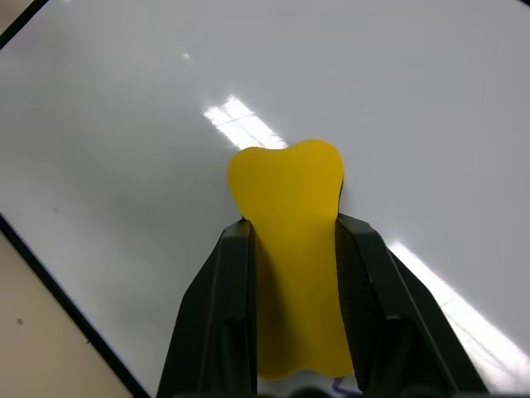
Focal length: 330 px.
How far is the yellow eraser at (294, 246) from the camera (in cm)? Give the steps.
True span ≈ 6.4 cm
Edges: (282, 149), (310, 370)
Span in the image = √((310 - 282)² + (370 - 149)²) = 223 px
Distance = focal length × true span / span in the image = 330 × 6.4 / 223 = 9.5 cm
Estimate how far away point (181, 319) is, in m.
0.06
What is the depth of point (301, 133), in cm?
12.1
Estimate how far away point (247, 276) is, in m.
0.07
